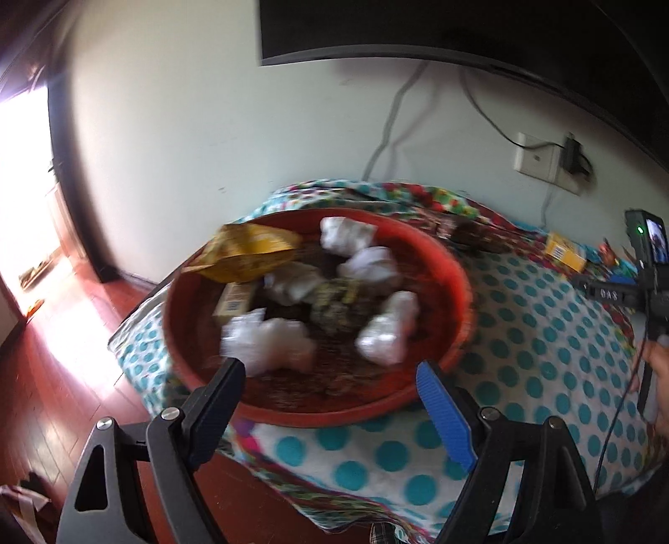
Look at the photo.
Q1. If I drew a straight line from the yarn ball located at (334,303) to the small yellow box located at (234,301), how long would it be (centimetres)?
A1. 9.7

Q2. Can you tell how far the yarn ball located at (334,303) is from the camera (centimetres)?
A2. 23.3

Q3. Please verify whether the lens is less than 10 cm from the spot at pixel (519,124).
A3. no

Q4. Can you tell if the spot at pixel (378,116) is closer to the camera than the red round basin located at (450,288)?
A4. no

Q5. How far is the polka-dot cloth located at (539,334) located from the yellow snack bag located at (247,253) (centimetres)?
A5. 34.0

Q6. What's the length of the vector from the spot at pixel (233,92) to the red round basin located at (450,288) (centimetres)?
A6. 65.5

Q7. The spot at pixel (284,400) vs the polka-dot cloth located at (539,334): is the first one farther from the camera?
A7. no

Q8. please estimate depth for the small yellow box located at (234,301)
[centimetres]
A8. 23.8

